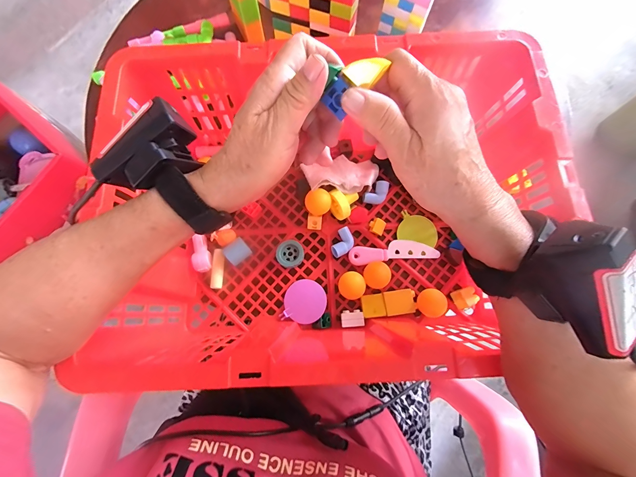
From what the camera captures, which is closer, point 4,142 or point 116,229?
point 116,229

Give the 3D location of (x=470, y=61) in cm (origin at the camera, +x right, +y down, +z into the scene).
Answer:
(17.9, -20.7, 33.5)

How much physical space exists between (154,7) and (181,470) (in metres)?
0.73

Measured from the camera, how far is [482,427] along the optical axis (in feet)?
1.22

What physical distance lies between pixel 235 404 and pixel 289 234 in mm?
225

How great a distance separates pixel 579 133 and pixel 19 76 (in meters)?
2.16

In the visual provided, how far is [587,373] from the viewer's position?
0.18m

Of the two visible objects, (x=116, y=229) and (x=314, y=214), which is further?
(x=314, y=214)

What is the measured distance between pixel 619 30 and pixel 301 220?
1599 mm

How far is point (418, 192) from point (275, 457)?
25.4cm

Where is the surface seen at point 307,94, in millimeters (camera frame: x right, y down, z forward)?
(-6, -90, 179)

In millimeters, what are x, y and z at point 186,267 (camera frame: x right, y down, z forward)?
(-187, 41, 405)

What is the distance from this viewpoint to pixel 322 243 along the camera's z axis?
0.42 m

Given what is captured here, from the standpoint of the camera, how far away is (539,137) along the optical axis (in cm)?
29.3

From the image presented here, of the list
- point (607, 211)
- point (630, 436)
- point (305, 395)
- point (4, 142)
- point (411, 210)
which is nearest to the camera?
point (630, 436)

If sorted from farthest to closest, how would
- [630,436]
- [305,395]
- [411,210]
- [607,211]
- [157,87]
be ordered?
[607,211]
[411,210]
[305,395]
[157,87]
[630,436]

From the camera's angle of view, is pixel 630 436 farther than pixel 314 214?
No

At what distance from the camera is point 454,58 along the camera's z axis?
1.085 ft

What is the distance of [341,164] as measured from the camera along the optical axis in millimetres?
434

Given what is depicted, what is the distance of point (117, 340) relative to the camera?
28.3cm

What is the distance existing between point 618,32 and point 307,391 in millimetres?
1729

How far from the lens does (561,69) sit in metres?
1.11

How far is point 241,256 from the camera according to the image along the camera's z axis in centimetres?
40.2
